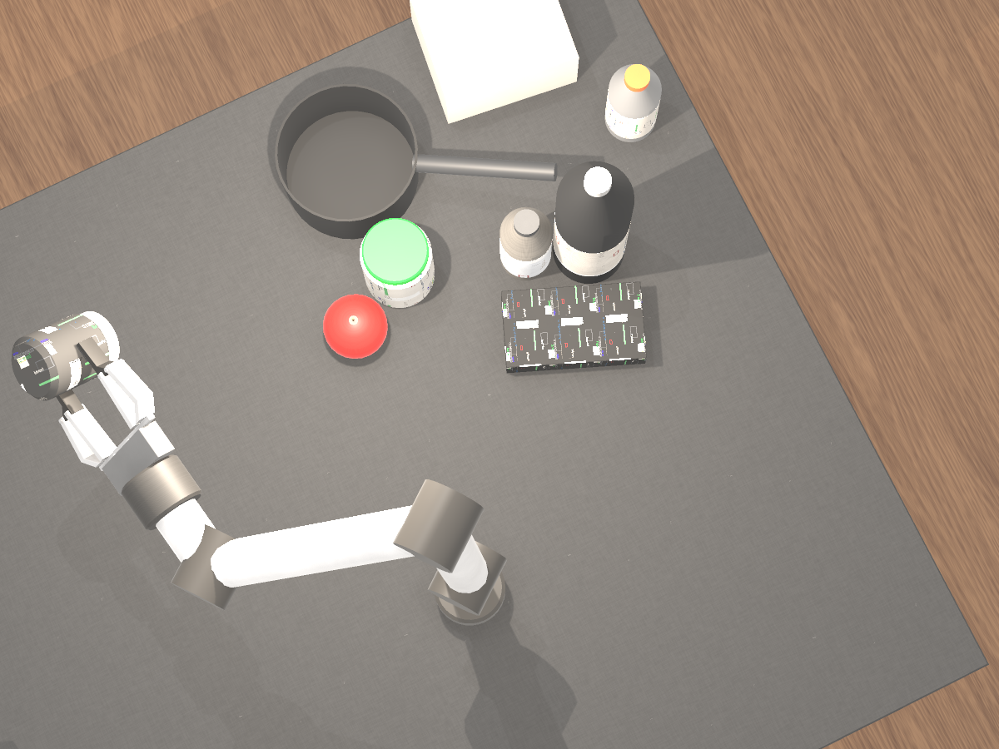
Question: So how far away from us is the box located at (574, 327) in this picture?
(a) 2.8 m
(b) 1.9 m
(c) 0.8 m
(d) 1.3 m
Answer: a

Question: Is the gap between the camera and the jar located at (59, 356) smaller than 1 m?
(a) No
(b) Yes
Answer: a

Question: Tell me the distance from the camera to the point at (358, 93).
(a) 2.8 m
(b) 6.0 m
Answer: a

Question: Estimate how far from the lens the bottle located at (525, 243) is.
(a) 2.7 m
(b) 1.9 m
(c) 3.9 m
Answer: a

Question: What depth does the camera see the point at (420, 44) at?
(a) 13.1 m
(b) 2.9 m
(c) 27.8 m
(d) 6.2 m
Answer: b

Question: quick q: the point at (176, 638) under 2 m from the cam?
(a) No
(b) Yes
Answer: a

